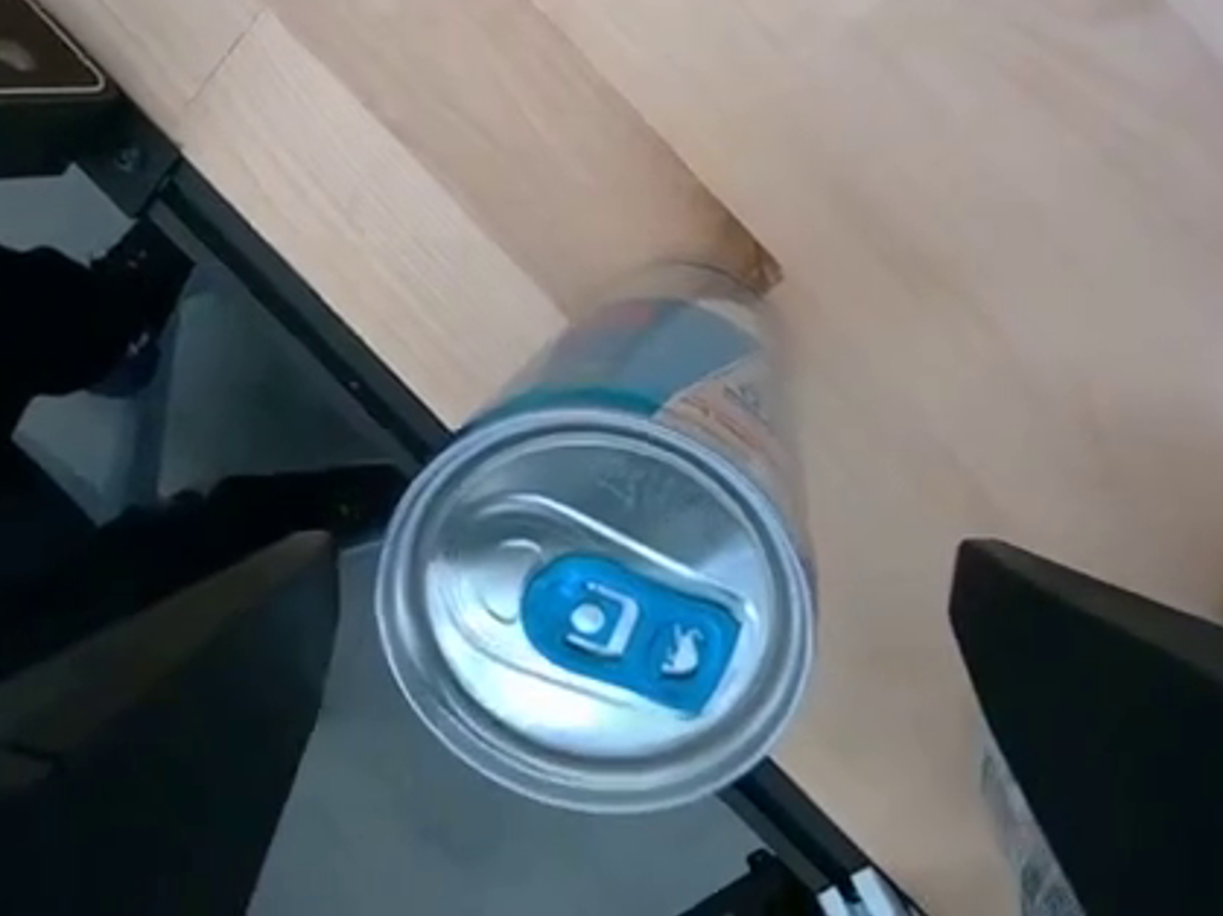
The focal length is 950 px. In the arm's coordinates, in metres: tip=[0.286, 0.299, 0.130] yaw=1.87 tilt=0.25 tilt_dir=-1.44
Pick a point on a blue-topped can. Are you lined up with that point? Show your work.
Blue-topped can: at (596, 573)
Where the gripper would land: (654, 550)
Error right in the picture ≈ -0.006 m
Error up in the picture ≈ -0.003 m
Picture right, in the arm's axes = (cos(yaw), sin(yaw)) = (cos(1.87), sin(1.87)) = (-0.295, 0.956)
Picture up, in the arm's axes = (-sin(yaw), cos(yaw)) = (-0.956, -0.295)
Move = error right × picture right + error up × picture up = -0.006 × (-0.295, 0.956) + (-0.003) × (-0.956, -0.295) = (0.005, -0.005) m
Goal = tip + move = (0.286, 0.299) + (0.005, -0.005) = (0.291, 0.294) m
Distance to move = √(0.005² + (-0.005)²) = 0.007 m
Lined up (within 0.02 m)? 0.007 < 0.02, so yes
